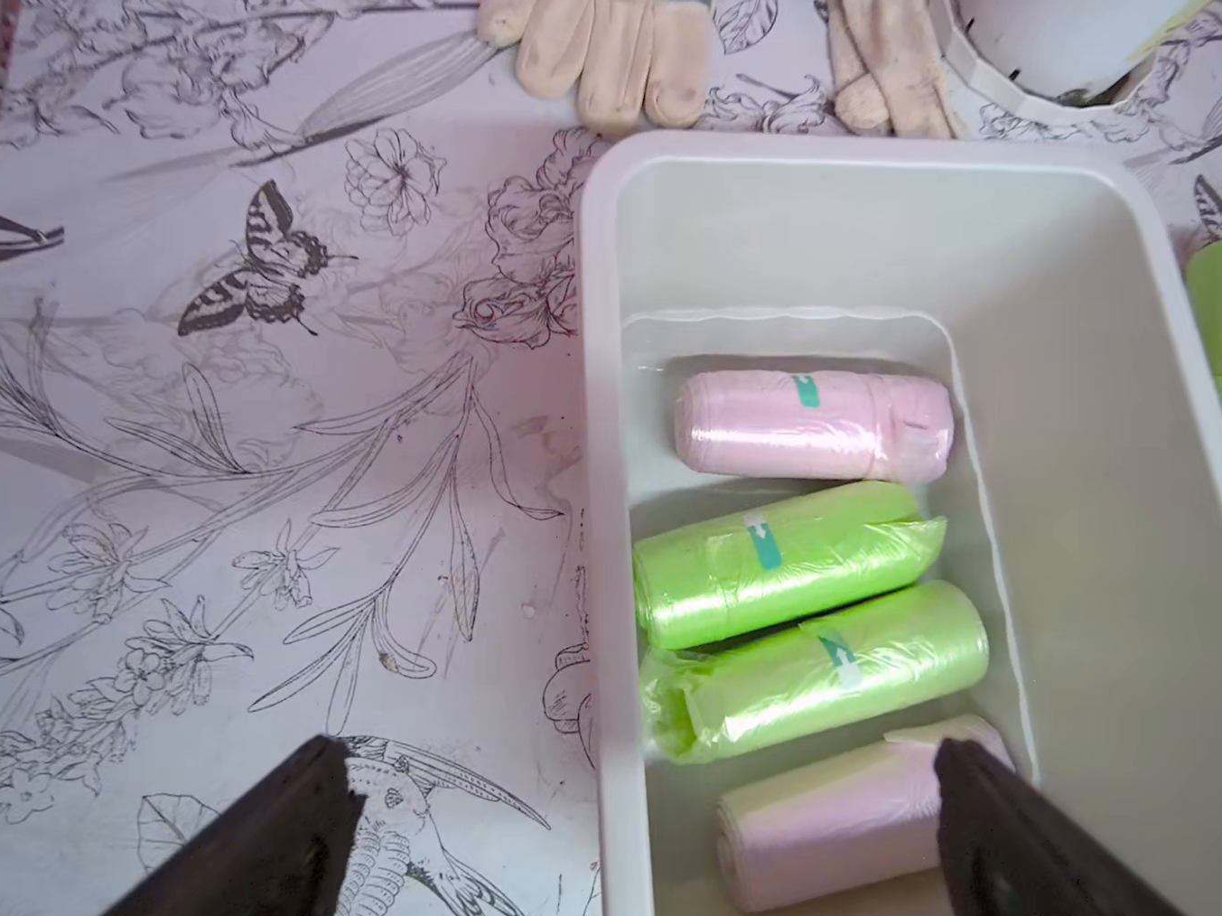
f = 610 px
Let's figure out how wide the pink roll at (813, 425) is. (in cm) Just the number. 5.0
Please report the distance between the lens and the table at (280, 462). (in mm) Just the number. 297
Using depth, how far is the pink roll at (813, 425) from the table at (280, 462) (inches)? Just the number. 10.2
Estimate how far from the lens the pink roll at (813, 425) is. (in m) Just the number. 0.288
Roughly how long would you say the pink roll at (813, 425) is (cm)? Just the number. 13.7
